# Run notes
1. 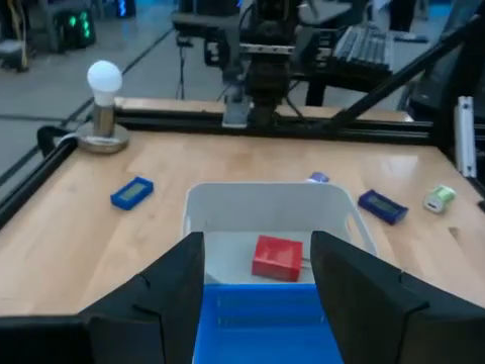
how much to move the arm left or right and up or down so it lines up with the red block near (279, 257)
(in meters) right: 0.051, down: 0.153
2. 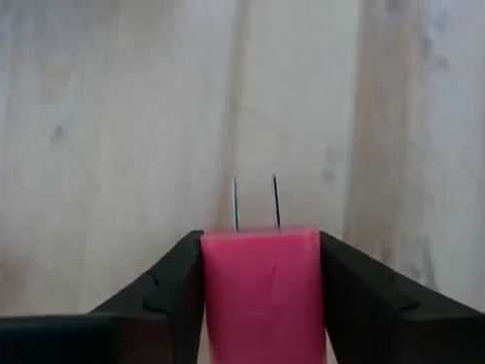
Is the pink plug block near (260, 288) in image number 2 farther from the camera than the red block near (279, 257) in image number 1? no
